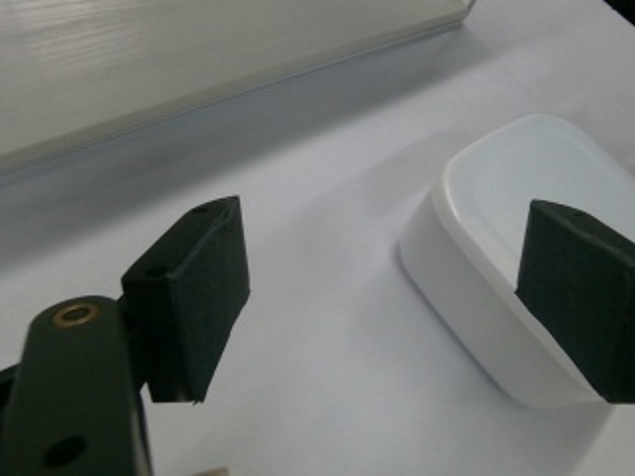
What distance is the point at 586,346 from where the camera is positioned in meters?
0.081

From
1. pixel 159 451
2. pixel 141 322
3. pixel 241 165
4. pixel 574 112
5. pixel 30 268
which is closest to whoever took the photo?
pixel 141 322

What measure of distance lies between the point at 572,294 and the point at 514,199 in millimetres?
104

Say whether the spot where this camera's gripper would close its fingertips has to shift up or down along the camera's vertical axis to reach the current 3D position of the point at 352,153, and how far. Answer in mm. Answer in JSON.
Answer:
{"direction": "up", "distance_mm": 46}

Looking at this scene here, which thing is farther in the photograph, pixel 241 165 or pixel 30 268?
pixel 241 165

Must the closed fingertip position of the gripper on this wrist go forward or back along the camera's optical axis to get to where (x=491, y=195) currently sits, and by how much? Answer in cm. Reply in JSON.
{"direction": "forward", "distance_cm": 7.1}

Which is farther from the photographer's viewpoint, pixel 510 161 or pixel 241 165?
pixel 241 165

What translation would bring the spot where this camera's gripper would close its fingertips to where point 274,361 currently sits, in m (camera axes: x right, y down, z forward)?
(-0.033, 0.059, 0.083)

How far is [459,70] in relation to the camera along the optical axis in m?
0.325

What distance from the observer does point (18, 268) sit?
0.615 ft

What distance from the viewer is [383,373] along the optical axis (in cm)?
19.7

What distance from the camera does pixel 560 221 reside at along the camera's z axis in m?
0.090

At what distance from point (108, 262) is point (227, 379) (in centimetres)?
7.3

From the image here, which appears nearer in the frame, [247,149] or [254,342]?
[254,342]

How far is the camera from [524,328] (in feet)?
0.552

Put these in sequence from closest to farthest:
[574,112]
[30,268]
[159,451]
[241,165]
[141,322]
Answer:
[141,322], [159,451], [30,268], [241,165], [574,112]

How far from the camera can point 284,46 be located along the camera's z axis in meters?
0.270

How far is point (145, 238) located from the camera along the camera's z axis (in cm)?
20.5

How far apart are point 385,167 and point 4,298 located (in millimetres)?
195

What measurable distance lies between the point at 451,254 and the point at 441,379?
0.064 metres

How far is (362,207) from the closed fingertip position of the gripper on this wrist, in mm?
136

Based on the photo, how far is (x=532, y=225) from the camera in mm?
99

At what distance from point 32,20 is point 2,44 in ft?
0.072

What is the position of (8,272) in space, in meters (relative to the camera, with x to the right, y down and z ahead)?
(-0.125, 0.014, 0.186)

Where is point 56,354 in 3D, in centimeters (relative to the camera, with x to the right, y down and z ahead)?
(-3.8, 1.7, 6.7)

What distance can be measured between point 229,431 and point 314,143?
160 mm

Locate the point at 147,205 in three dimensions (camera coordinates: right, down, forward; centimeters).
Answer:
(-8.1, -1.6, 21.4)
